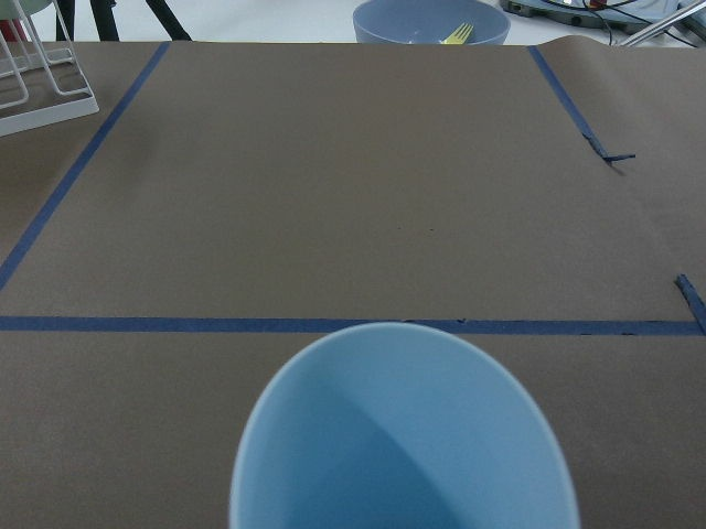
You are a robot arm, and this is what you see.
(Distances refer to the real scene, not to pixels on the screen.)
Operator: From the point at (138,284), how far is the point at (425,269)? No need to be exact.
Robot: I get 17 cm.
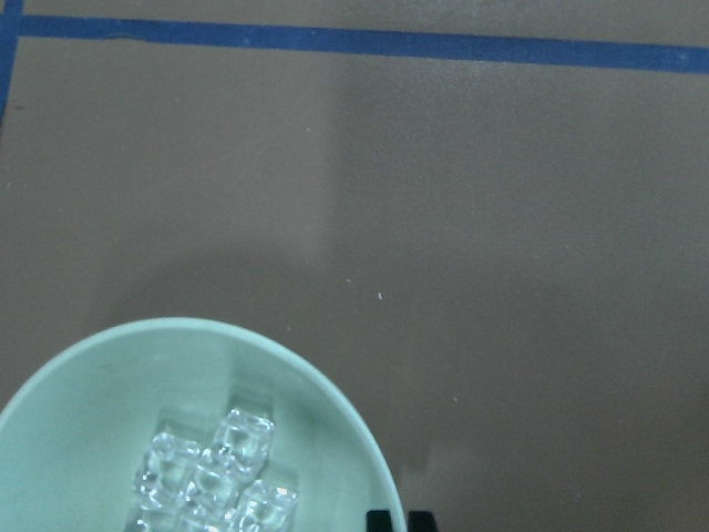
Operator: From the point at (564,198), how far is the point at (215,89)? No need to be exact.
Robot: I get 15 cm.
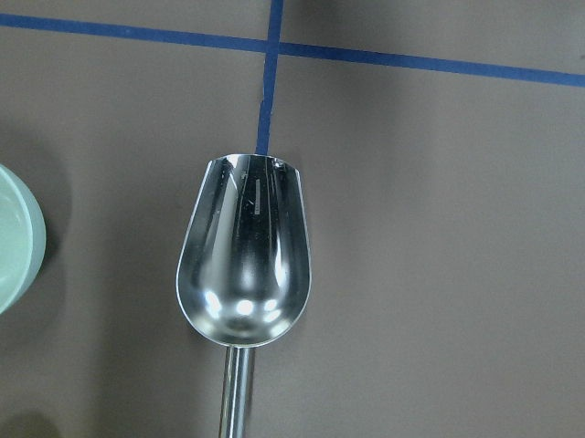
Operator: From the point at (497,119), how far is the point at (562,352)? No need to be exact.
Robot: I get 20 cm.
